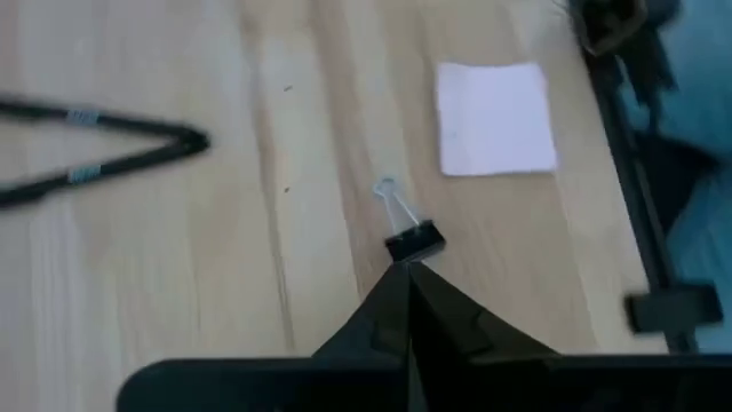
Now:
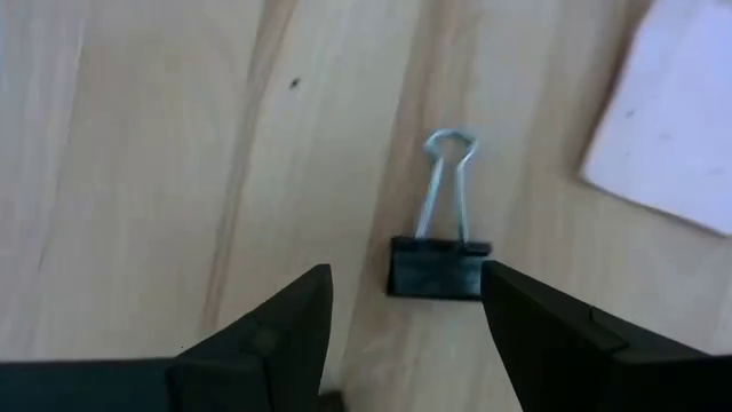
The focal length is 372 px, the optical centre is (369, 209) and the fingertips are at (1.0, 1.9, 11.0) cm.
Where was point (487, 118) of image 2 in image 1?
[388, 165]
